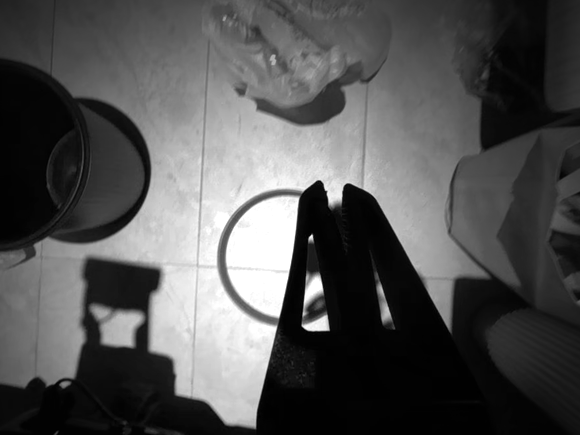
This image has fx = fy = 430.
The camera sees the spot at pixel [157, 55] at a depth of 82.3 centimeters.
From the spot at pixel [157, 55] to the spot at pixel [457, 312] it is 75.0 centimeters.
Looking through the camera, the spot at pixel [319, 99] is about 80.1 centimeters away.
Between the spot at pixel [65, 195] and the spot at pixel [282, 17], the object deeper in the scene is the spot at pixel [65, 195].
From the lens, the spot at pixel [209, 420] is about 81.3 centimeters away.
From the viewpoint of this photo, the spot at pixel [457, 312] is 78.6 centimeters away.
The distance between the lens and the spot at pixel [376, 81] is 79.8 centimeters.
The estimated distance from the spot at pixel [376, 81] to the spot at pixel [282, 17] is 24.6 centimeters.
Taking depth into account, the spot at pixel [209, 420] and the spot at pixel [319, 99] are 64.2 centimeters apart.
